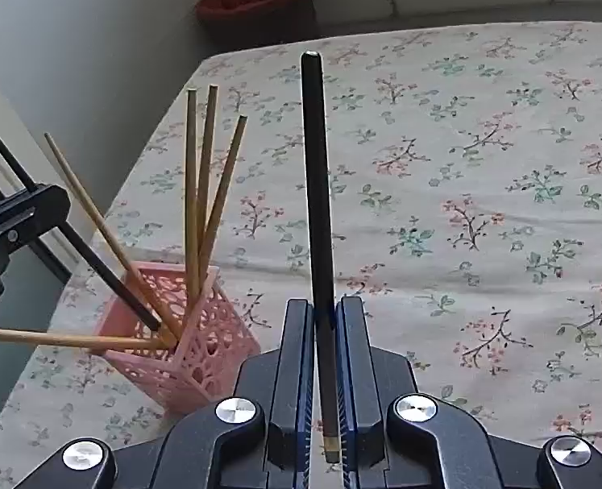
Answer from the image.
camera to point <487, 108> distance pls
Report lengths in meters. Approx. 0.476 m.
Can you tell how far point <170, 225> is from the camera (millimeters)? Approx. 507 mm.
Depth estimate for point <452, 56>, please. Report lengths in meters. Approx. 0.547 m.
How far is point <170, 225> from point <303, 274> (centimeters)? Approx. 16.8 cm.
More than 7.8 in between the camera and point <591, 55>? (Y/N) Y.
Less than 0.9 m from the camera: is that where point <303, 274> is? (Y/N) Y.
